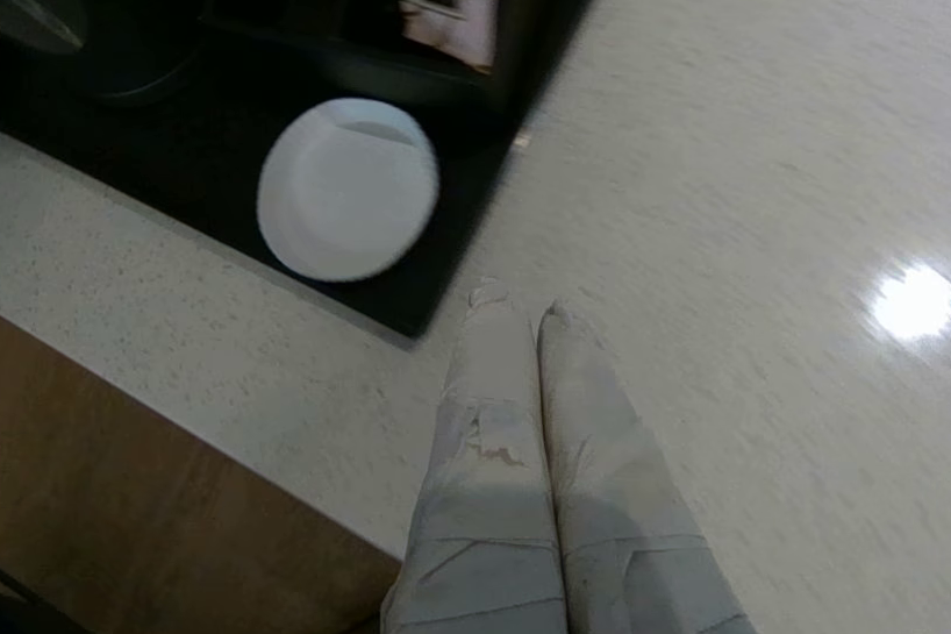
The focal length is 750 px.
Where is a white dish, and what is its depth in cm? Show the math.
Pixel: (349, 187)
Edge pixels: (347, 98), (347, 282)
Apparent size = 282 - 98 = 184 px
True size ~ 10.2 cm
Distance = focal length * true size / apparent size = 750 * 10.2 / 184 = 41.6 cm
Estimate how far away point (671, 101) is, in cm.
38.0
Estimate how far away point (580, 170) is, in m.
0.388
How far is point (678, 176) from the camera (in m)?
0.374
